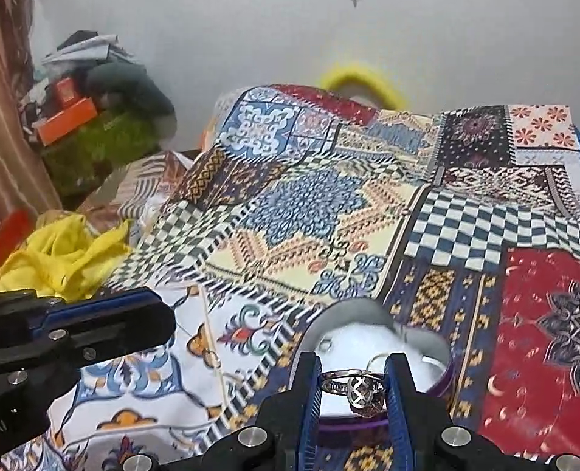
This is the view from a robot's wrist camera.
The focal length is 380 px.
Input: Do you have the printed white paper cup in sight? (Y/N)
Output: N
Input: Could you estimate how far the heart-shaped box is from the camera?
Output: 19.8 centimeters
